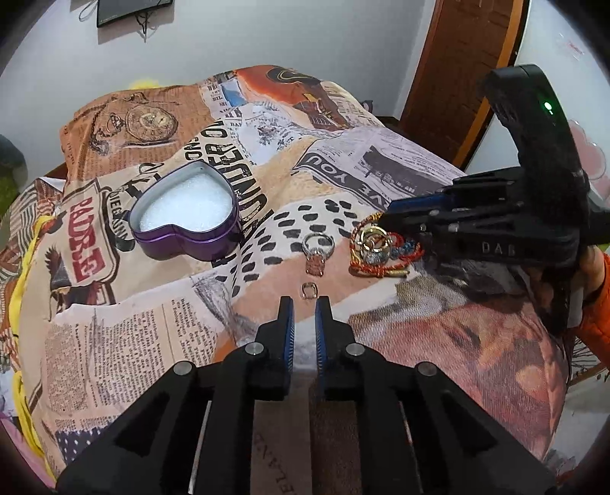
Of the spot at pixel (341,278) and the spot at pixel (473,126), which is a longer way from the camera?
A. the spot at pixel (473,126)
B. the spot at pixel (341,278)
A

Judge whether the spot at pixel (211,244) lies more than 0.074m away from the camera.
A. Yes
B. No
A

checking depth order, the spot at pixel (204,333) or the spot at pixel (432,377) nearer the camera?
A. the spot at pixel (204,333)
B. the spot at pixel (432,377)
B

